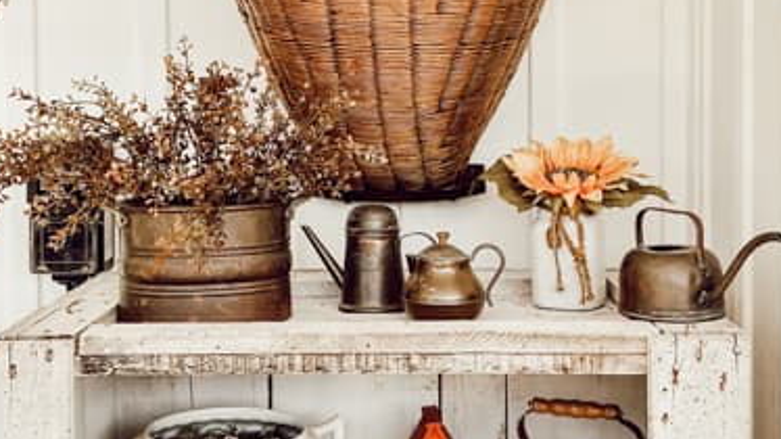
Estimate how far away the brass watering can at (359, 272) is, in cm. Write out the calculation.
Edges: (357, 203), (357, 314)
Actual span ≈ 11.4 cm
Span in the image = 314 - 203 = 111 px
Focal length ≈ 1390 px
Depth = focal length × actual span / span in the image = 1390 × 11.4 / 111 = 142.8 cm
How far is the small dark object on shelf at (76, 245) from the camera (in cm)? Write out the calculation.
Edges: (37, 184), (38, 276)
Actual span ≈ 10.4 cm
Span in the image = √((38 - 37)² + (276 - 184)²) = 92 px
Depth = focal length × actual span / span in the image = 1390 × 10.4 / 92 = 157.1 cm
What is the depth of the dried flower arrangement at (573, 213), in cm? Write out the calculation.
Edges: (496, 194), (666, 195)
Actual span ≈ 17.6 cm
Span in the image = √((666 - 496)² + (195 - 194)²) = 170 px
Depth = focal length × actual span / span in the image = 1390 × 17.6 / 170 = 143.9 cm
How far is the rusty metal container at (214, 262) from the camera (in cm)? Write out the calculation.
Edges: (118, 262), (291, 262)
Actual span ≈ 16.9 cm
Span in the image = 291 - 118 = 173 px
Depth = focal length × actual span / span in the image = 1390 × 16.9 / 173 = 135.8 cm
